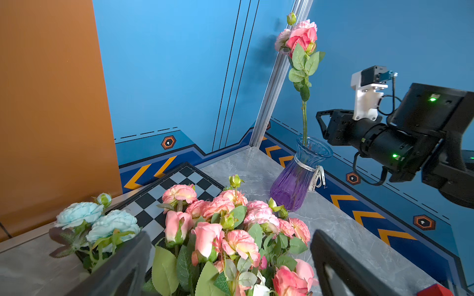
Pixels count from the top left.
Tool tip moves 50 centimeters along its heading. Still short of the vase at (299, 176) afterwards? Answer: no
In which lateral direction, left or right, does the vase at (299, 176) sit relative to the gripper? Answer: right
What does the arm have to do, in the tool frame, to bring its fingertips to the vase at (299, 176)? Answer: right 19.7 centimeters, down 20.5 centimeters, forward 32.8 centimeters
